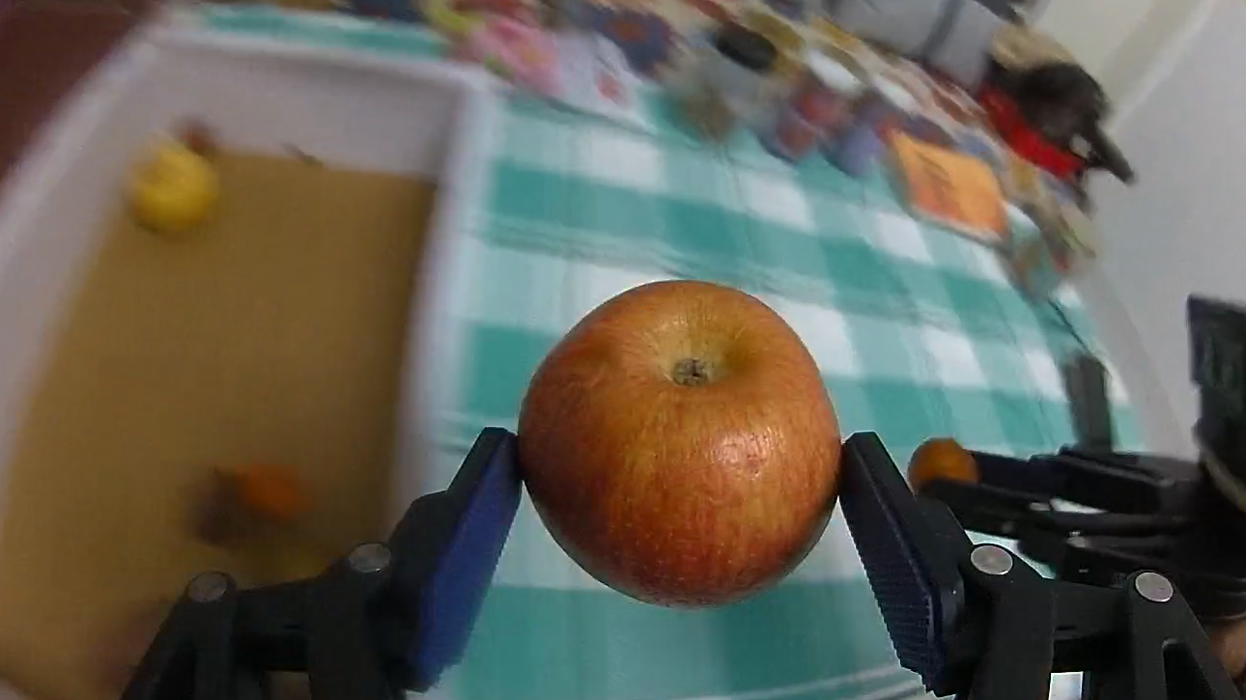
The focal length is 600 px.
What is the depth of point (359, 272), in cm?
37.8
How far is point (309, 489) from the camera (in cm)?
27.8
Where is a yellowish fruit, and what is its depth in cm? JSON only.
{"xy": [172, 187], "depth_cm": 29.7}
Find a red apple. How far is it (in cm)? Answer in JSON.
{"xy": [676, 428], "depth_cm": 9.6}
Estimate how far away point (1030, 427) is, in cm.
55.9
